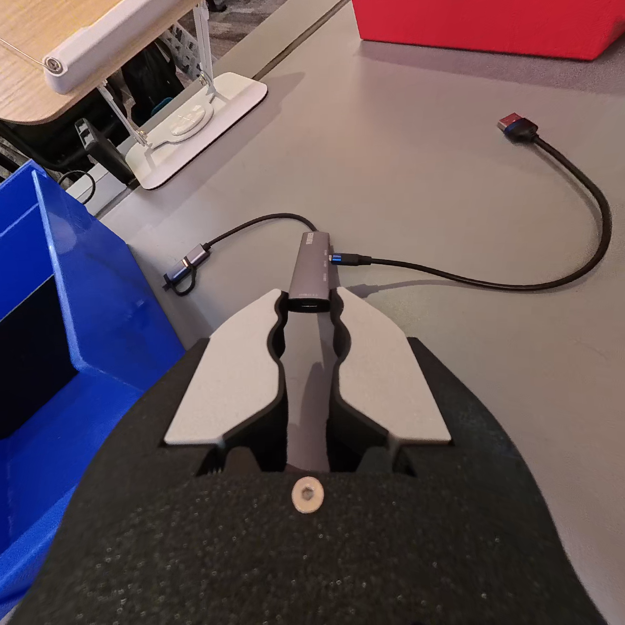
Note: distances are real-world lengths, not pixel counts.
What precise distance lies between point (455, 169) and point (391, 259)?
0.308 ft

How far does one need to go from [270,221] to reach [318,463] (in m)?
0.209

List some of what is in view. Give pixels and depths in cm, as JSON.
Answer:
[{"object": "stand", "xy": [202, 128], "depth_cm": 38.1}, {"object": "bin", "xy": [84, 304], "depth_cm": 13.7}, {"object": "hub", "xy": [311, 267], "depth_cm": 15.2}, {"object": "table", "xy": [495, 365], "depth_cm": 14.5}]

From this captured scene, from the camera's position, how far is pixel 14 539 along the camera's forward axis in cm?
19.7

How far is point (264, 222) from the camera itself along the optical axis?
0.258 metres

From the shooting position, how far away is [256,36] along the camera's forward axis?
0.475 meters

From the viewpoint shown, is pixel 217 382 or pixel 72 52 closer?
pixel 217 382

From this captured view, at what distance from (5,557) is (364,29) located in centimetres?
56.1

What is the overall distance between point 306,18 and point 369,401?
625mm

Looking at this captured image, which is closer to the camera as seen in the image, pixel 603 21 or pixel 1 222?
pixel 603 21

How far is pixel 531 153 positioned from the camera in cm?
19.1

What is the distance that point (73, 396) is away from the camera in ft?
0.786

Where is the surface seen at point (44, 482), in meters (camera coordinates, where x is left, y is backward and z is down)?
(0.214, -0.210, 0.136)

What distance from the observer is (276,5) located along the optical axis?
2486mm

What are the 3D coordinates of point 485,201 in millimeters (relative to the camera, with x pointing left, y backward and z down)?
(-124, -188, -80)

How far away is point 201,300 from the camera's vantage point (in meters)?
0.242

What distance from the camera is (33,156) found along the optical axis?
122.0cm

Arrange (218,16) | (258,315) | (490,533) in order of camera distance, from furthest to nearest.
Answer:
(218,16) → (258,315) → (490,533)
